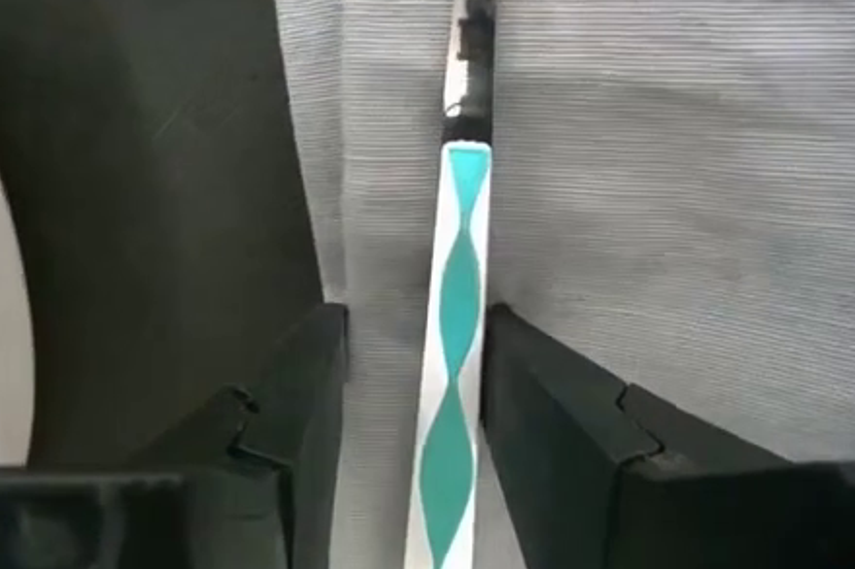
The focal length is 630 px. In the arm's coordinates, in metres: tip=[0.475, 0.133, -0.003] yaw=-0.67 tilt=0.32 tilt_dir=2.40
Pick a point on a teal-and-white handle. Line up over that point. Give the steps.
Teal-and-white handle: at (457, 371)
Where the gripper would land: (420, 338)
Error right in the picture ≈ 0.008 m
Error up in the picture ≈ 0.001 m
Picture right, in the arm's axes = (cos(yaw), sin(yaw)) = (cos(-0.67), sin(-0.67)) = (0.784, -0.621)
Picture up, in the arm's axes = (-sin(yaw), cos(yaw)) = (0.621, 0.784)
Move = error right × picture right + error up × picture up = 0.008 × (0.784, -0.621) + 0.001 × (0.621, 0.784) = (0.007, -0.004) m
Target = tip + move = (0.475, 0.133) + (0.007, -0.004) = (0.482, 0.129) m
Length of the move = √(0.007² + (-0.004)²) = 0.008 m
Lined up to begin with (within 0.02 m)? 0.008 < 0.02, so yes
